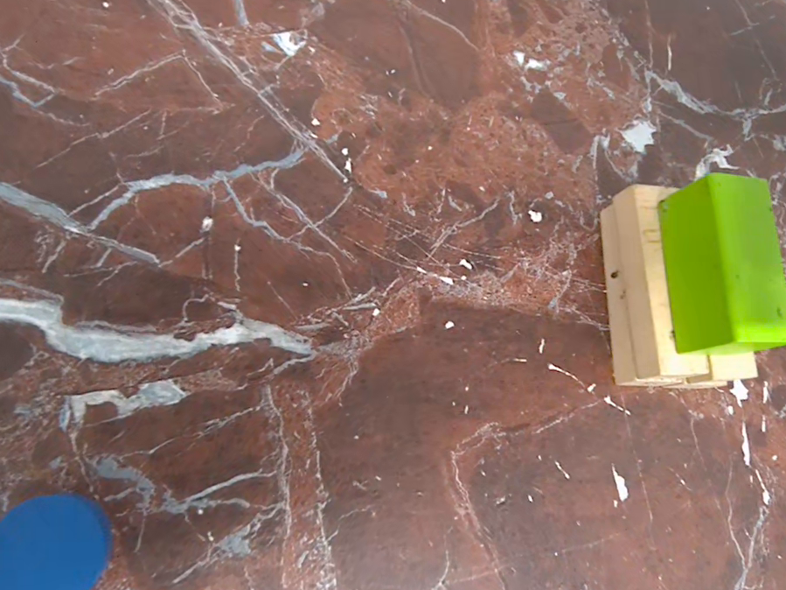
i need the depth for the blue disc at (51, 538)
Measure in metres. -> I'd estimate 0.165 metres.
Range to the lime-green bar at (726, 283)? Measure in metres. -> The depth is 0.213 metres.
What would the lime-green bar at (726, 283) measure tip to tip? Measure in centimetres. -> Approximately 6.2 centimetres.
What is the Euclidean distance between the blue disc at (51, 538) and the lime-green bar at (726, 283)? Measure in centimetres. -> Approximately 23.2 centimetres.
